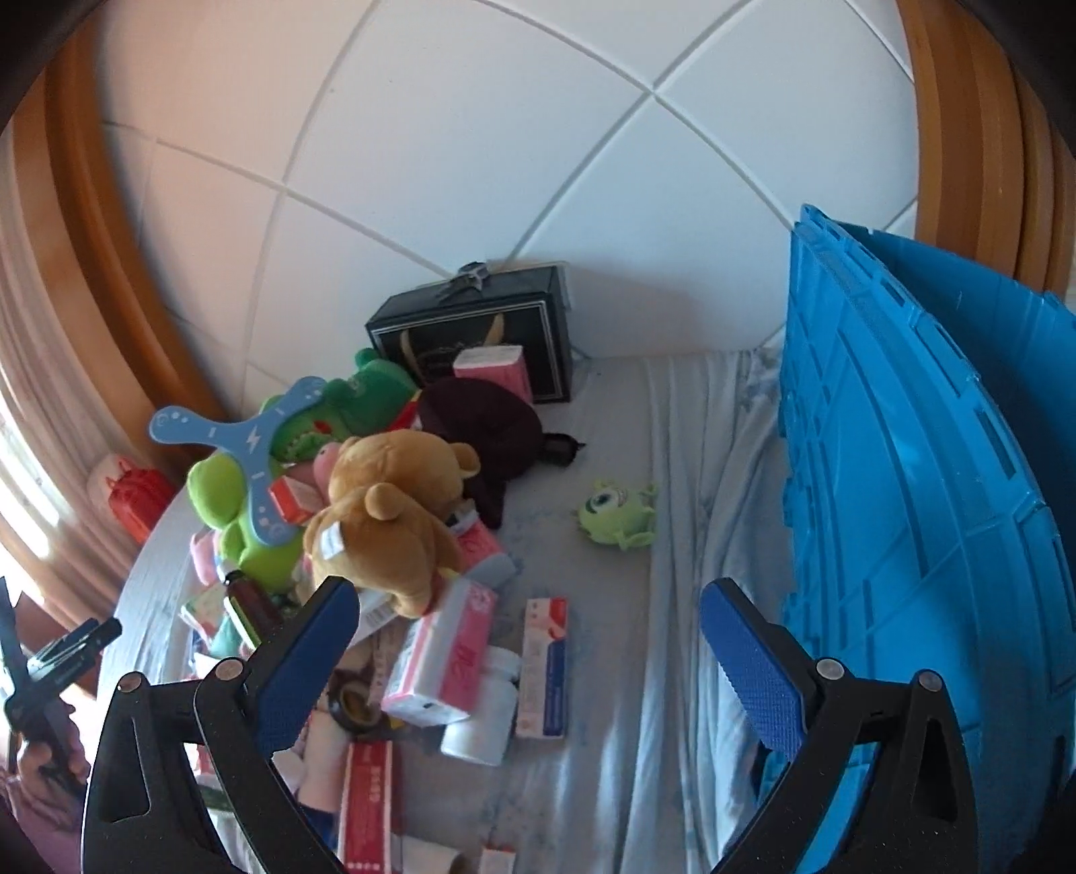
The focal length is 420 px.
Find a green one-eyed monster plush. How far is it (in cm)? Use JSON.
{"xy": [618, 517], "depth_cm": 40.6}
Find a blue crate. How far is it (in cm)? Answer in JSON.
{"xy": [875, 489], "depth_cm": 14.2}
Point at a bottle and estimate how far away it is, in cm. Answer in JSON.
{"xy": [479, 739], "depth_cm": 26.9}
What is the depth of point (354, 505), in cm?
27.4
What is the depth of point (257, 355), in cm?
72.5
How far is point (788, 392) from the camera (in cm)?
35.7
